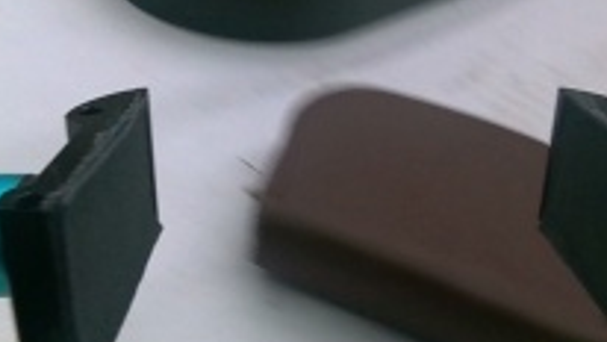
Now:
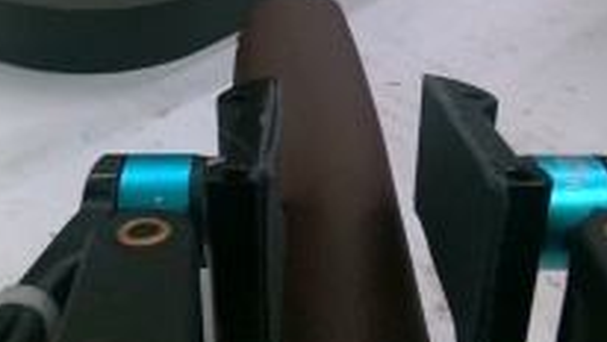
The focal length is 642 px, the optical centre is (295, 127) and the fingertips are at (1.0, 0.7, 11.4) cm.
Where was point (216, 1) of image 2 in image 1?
out of view
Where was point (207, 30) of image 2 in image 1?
[350, 19]
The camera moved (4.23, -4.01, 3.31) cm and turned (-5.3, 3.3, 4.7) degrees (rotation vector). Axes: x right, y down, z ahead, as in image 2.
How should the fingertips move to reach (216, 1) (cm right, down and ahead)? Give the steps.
Same point in image 1: out of view, so can't triangulate
Estimated depth: about 26.0 cm
Right of the camera = (x - centre x) * depth / focal length = (216 - 295) * 26.0 / 642 = -3.2 cm
Down from the camera = (y - centre y) * depth / focal length = (1 - 127) * 26.0 / 642 = -5.1 cm
Offset = (right, down, depth) - fingertips = (-3.2, -5.1, 26.0) - (1.0, 0.7, 11.4) = (-4.2, -5.8, 14.6) cm
Would the fingertips close on that exact spot? no
